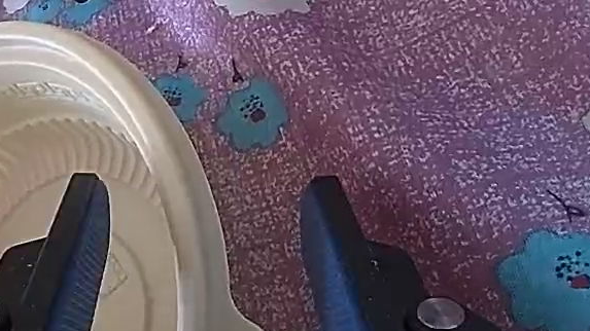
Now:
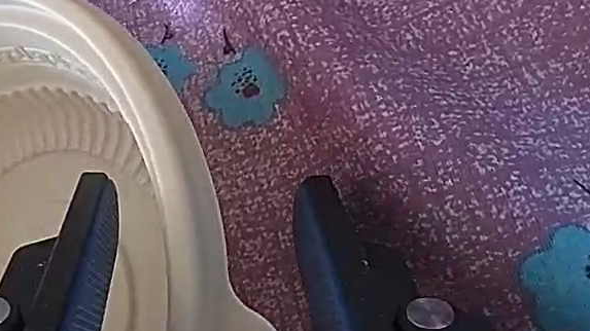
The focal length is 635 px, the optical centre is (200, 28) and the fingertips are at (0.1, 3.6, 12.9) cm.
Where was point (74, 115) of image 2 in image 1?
[93, 143]
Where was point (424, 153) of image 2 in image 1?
[411, 169]
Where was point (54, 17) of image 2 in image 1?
[71, 57]
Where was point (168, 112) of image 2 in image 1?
[174, 139]
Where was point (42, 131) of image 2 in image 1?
[64, 157]
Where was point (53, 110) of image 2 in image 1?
[73, 139]
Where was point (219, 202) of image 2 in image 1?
[225, 218]
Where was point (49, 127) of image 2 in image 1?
[70, 154]
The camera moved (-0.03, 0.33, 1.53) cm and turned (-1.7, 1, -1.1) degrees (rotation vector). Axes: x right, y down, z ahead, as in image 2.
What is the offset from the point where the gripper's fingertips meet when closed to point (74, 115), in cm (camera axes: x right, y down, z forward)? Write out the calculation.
Same point in image 1: (93, 143)
Lens distortion: small
With the camera's turn undone = (93, 143) rotated by (1.7, -1, 1.1) degrees = (80, 122)
Shift in y = 122 - 115 = 7 px, too small to triangulate
Estimated depth ≈ 16.6 cm
Right of the camera = (x - centre x) × depth / focal length = (74 - 200) × 16.6 / 635 = -3.3 cm
Down from the camera = (y - centre y) × depth / focal length = (115 - 28) × 16.6 / 635 = 2.3 cm
From the fingertips = (right, down, depth) - fingertips = (-3.3, 2.3, 16.6) - (0.1, 3.6, 12.9) = (-3.4, -1.3, 3.7) cm
Is that point where the fingertips would close? no
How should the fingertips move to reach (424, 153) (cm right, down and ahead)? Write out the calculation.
Same point in image 1: (411, 169)
Lens distortion: large, but it has little effect on this depth
With the camera's turn undone = (411, 169) rotated by (1.7, -1, 1.1) degrees = (395, 152)
Shift in x = 395 - 424 = -29 px
Pixels from centre = 395 - 200 = 195 px
Depth = (focal length × move right - pixels from centre × move ahead) / shift = (635 × (-0.03) - 195 × 1.53) / (-29) = (-19.05 - 298.35) / (-29) = -317.4 / (-29) = 10.9 cm
Right of the camera ≈ 4.1 cm
Down from the camera ≈ 2.3 cm
From the fingertips = (right, down, depth) - fingertips = (4.1, 2.3, 10.9) - (0.1, 3.6, 12.9) = (4.0, -1.3, -2.0) cm
Is that point where the fingertips would close? no
